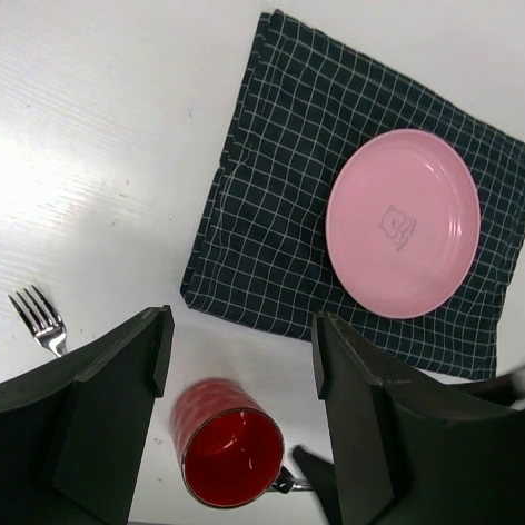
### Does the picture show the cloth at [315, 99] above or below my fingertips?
Above

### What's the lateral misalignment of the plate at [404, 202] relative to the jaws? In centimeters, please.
Right: 16.6 centimetres

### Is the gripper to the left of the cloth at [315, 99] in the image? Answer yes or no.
Yes

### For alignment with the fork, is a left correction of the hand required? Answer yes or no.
Yes

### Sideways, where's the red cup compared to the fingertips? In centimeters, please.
Left: 2.3 centimetres

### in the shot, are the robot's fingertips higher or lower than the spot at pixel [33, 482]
Higher

